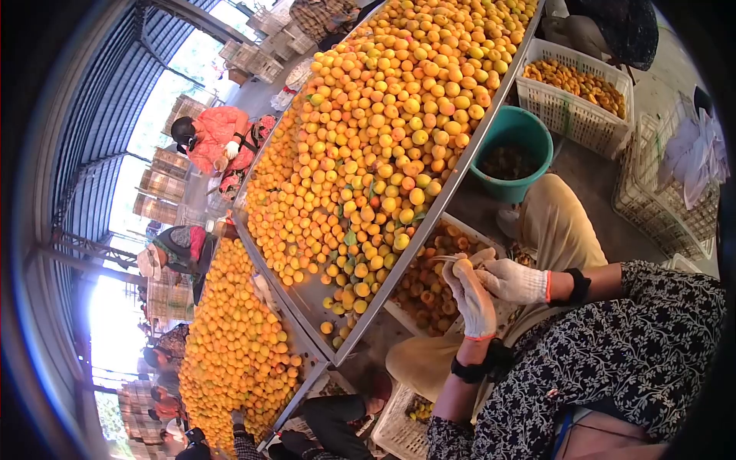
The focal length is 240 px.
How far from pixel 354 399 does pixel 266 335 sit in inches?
15.78

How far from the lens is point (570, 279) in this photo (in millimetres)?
264

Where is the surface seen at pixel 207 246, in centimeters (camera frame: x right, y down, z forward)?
(-116.2, 7.2, 128.9)

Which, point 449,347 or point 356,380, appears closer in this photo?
point 449,347

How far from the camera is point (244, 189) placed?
3.563ft

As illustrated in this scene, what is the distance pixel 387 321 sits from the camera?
1.00 m

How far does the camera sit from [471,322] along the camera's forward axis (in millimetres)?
320

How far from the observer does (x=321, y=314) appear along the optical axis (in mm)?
675

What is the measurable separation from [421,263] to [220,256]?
3.464 ft

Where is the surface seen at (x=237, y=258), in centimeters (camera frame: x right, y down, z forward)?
(-65.0, 10.5, 94.3)

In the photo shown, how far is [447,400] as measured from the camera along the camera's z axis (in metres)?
0.31

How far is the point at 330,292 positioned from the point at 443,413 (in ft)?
1.59

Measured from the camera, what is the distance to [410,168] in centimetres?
56.1

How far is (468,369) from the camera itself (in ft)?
1.02

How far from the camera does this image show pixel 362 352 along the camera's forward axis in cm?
100.8

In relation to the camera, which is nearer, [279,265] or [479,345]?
[479,345]

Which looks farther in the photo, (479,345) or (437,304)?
(437,304)

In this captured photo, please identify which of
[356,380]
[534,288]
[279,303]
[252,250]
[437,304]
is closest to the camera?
[534,288]

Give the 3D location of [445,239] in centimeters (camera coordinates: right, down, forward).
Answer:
(20.7, 1.1, 70.1)

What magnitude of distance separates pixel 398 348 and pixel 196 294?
153.2cm

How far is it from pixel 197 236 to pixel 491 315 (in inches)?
61.35

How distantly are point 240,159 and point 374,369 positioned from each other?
4.567ft

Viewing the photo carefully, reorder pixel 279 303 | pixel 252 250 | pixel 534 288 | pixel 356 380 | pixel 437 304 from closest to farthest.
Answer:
pixel 534 288, pixel 437 304, pixel 279 303, pixel 252 250, pixel 356 380
